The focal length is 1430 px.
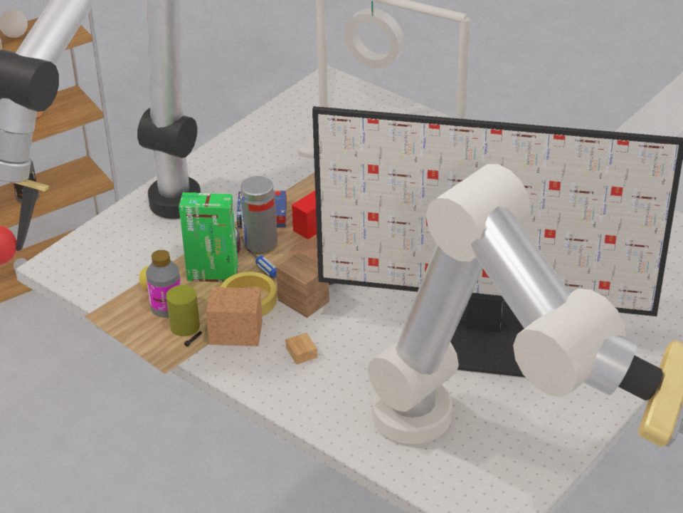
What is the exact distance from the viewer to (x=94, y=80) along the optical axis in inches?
177.83

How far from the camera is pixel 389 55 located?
2594 millimetres

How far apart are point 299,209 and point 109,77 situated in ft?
7.17

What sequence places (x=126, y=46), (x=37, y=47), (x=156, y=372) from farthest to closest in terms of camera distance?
(x=126, y=46), (x=156, y=372), (x=37, y=47)

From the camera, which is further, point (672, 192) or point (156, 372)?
point (156, 372)

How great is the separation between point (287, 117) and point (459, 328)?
70.6 centimetres

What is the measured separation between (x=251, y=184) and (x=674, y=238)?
0.75 m

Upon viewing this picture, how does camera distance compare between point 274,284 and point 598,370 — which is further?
point 274,284

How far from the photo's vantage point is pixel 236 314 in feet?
7.48

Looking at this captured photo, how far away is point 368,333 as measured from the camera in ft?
7.68

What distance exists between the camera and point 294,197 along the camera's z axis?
2632 mm

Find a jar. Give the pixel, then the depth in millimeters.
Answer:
(258, 214), 2445 millimeters

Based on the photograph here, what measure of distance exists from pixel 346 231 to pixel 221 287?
9.45 inches

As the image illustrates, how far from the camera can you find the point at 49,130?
350.2cm

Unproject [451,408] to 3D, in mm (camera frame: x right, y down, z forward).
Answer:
(167, 230, 2161)

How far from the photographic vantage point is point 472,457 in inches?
83.70

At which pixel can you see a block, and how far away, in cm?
[301,348], 228.5 cm

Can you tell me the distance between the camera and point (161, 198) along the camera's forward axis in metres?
2.58

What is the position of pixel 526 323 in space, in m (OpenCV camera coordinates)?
(0.223, 0.080, 1.721)
